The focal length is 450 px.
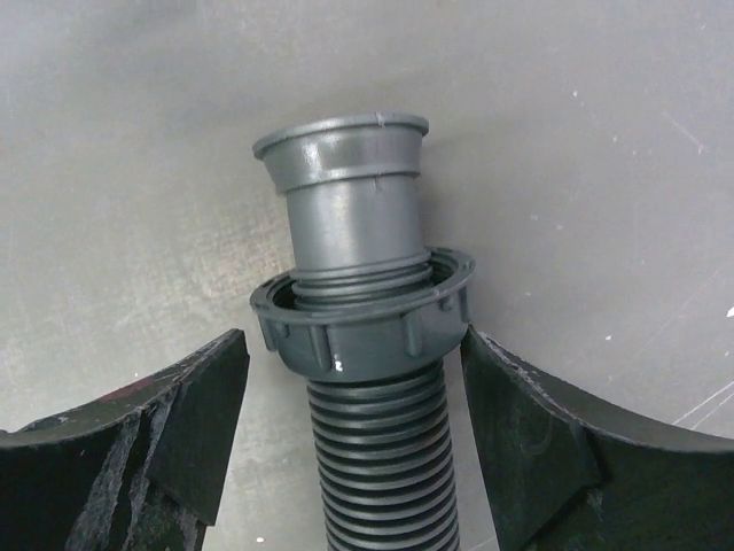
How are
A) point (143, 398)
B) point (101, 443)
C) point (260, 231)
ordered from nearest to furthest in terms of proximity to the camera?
point (101, 443)
point (143, 398)
point (260, 231)

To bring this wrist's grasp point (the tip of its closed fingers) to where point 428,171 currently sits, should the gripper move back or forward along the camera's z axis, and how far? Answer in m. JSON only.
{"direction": "forward", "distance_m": 0.023}

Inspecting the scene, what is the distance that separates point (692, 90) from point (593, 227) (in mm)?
65

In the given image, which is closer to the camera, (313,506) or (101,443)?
(101,443)

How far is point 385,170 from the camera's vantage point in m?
0.122

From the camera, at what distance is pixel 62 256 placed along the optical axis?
0.172 metres

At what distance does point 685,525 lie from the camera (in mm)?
54

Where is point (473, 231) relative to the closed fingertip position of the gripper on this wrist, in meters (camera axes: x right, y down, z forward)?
(0.045, -0.039, 0.025)

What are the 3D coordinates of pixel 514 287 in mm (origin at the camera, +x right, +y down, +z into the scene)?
(58, 3, 175)

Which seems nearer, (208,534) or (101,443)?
(101,443)

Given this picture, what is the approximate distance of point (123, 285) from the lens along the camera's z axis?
6.80 inches

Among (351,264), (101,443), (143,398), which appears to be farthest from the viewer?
(351,264)

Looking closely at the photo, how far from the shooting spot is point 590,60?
17.1 centimetres

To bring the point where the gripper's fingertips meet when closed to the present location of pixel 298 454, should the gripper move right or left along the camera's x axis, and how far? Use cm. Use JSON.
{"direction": "left", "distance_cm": 2.3}

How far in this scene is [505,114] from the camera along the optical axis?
0.171 meters

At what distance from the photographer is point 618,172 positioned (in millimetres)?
174

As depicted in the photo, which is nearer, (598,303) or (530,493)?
(530,493)

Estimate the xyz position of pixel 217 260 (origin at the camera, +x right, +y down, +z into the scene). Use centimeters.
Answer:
(-5.8, -0.7, 17.3)

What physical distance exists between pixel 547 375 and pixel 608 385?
0.094 meters

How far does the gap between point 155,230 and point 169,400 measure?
102mm

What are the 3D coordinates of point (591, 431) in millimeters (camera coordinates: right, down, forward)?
(36, 24, 72)

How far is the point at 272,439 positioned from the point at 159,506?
0.312 feet

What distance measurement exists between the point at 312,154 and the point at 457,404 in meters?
0.112

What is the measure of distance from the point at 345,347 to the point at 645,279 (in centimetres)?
13.1

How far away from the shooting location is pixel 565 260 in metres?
0.175

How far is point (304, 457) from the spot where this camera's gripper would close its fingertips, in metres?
0.062

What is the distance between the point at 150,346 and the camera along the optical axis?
0.174 m
